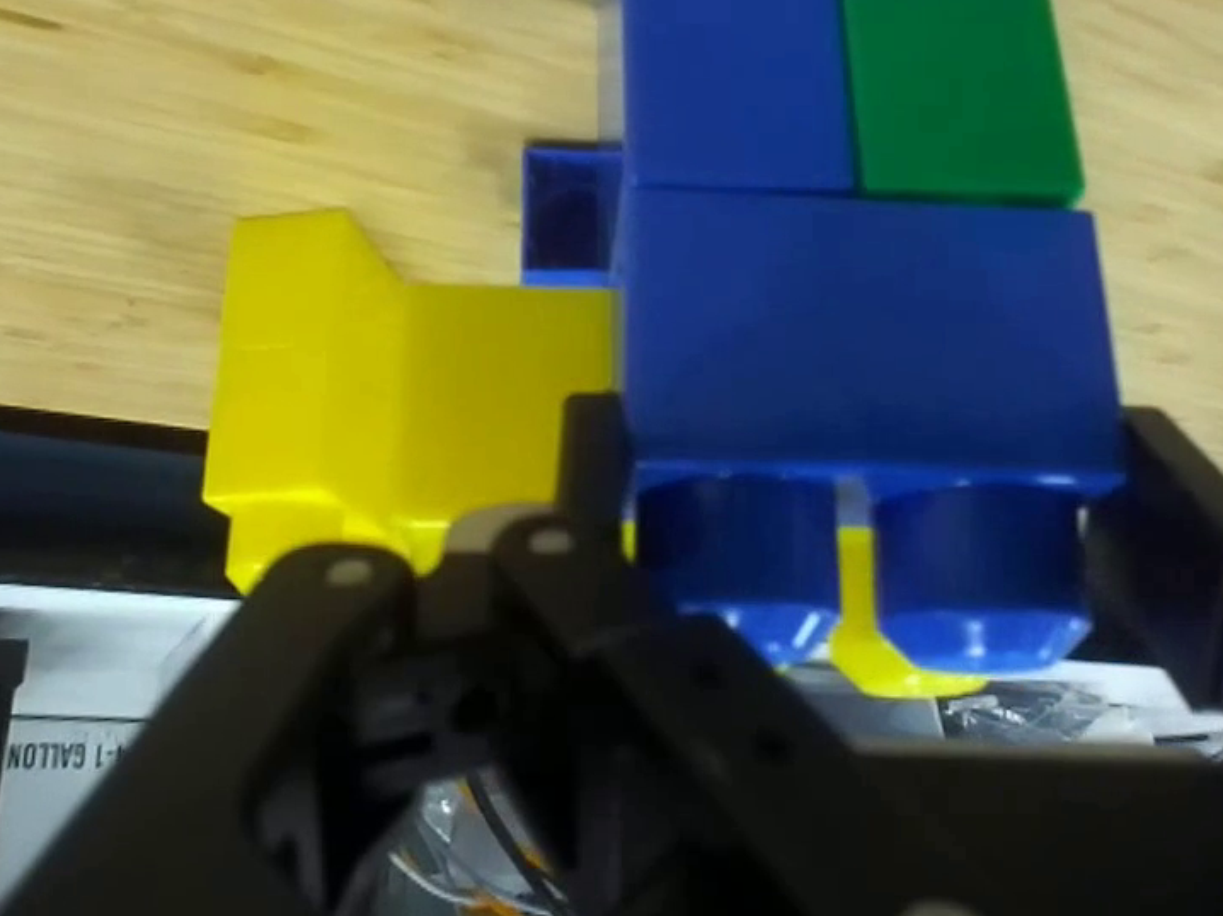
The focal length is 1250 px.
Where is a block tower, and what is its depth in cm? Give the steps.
Position in the image: (857, 273)
Endpoints: (611, 245), (1082, 181)
Apparent span = sqrt((1082 - 611)^2 + (245 - 181)^2) = 475 px
Actual span: about 6.4 cm
Distance from the camera = focal length * actual span / apparent span = 1250 * 6.4 / 475 = 16.8 cm
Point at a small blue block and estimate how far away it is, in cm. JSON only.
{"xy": [569, 171], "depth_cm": 29.0}
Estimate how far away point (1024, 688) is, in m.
0.79
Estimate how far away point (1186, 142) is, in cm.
30.5
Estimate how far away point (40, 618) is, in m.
0.58
